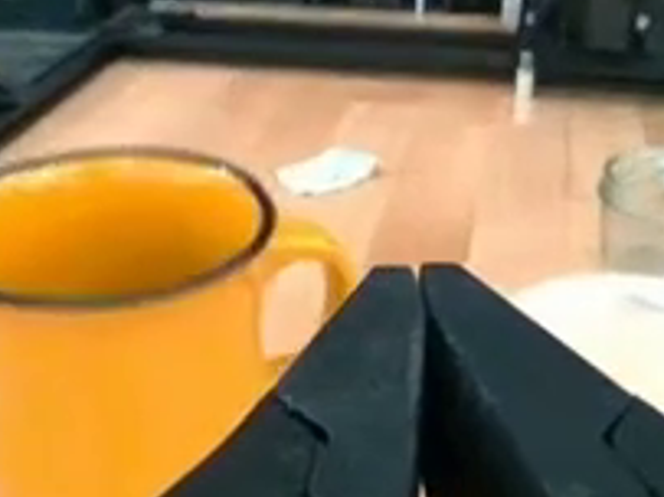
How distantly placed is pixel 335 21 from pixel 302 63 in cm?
8.9

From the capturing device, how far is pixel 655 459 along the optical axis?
0.067 meters

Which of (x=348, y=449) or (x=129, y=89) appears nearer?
(x=348, y=449)

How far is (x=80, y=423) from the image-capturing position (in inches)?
12.23

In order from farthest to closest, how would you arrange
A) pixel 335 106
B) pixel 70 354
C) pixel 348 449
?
1. pixel 335 106
2. pixel 70 354
3. pixel 348 449

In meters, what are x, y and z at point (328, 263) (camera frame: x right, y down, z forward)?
(-0.002, 0.004, 0.367)

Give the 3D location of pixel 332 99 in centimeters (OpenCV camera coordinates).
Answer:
(-0.1, -10.3, 72.1)

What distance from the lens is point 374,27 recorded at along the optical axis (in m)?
0.831

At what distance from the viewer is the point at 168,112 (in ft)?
2.298

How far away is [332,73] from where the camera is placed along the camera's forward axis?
0.773m

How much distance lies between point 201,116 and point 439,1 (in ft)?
1.545

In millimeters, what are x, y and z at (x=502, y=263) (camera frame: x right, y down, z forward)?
(80, 6, 514)

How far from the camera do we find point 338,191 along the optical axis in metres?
0.587

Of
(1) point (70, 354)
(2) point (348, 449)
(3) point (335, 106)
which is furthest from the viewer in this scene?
(3) point (335, 106)

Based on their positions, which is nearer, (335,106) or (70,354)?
(70,354)

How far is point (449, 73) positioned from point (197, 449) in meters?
0.486

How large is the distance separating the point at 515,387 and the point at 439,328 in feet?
0.042

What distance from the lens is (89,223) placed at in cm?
38.0

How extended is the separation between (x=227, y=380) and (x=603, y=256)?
234 millimetres

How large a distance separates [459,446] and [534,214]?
0.493 m

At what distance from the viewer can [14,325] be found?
0.293 m

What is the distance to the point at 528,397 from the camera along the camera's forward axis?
76 mm
